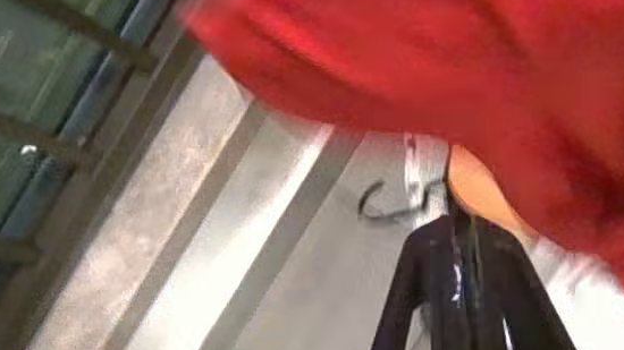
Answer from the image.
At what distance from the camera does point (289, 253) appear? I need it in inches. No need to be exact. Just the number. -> 44
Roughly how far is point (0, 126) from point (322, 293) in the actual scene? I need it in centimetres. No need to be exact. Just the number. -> 48
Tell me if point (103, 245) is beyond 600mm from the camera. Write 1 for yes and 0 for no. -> 1
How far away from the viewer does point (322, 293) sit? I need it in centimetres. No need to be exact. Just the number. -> 108
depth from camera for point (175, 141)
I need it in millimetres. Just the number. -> 939
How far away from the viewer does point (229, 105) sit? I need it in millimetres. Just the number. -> 920
